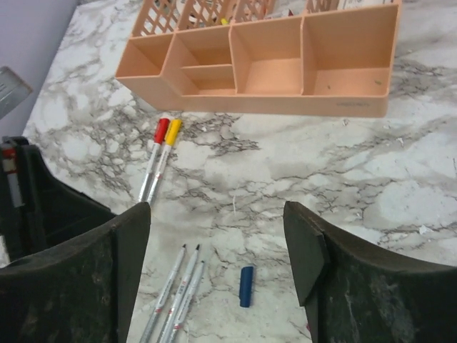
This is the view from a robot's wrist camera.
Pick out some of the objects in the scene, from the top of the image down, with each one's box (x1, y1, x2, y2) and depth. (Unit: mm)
1. orange plastic organizer: [116, 0, 401, 117], 365 mm
2. red capped marker: [139, 118, 170, 202], 415 mm
3. yellow capped marker: [147, 119, 181, 206], 406 mm
4. white marker without cap: [158, 244, 200, 343], 319 mm
5. white marker without cap: [140, 244, 186, 343], 335 mm
6. white marker without cap: [168, 261, 205, 343], 319 mm
7. dark blue marker cap: [239, 266, 254, 307], 298 mm

